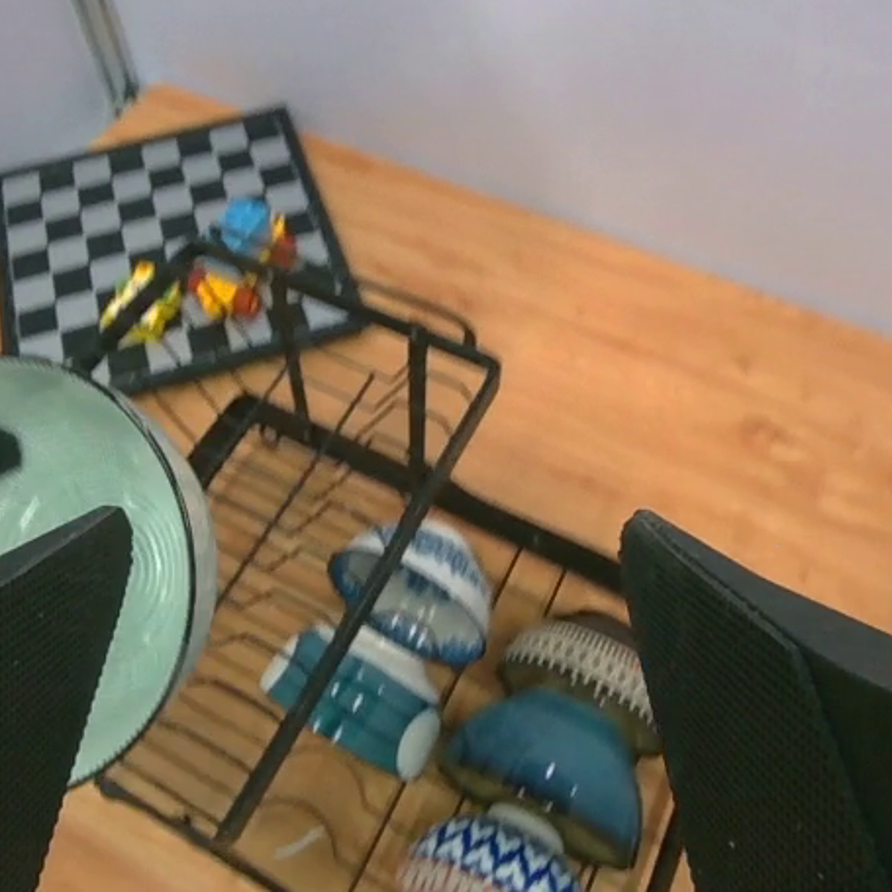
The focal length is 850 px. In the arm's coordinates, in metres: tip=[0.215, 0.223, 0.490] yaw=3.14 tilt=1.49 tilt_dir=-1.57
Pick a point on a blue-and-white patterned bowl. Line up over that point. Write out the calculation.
Blue-and-white patterned bowl: at (479, 853)
Spot straight below the gripper: (421, 854)
Error right in the image ≈ 0.030 m
Error up in the image ≈ -0.002 m
Image right, in the arm's axes = (cos(yaw), sin(yaw)) = (cos(3.14), sin(3.14)) = (-1.000, 0.002)
Image up, in the arm's axes = (-sin(yaw), cos(yaw)) = (-0.002, -1.000)
Move = error right · image right + error up · image up = 0.030 · (-1.000, 0.002) + (-0.002) · (-0.002, -1.000) = (-0.030, 0.002) m
New position = tip + move = (0.215, 0.223) + (-0.030, 0.002) = (0.185, 0.225) m
Distance to move = √((-0.030)² + 0.002²) = 0.030 m
Lined up to begin with (within 0.02 m)? 0.030 ≥ 0.02, so no
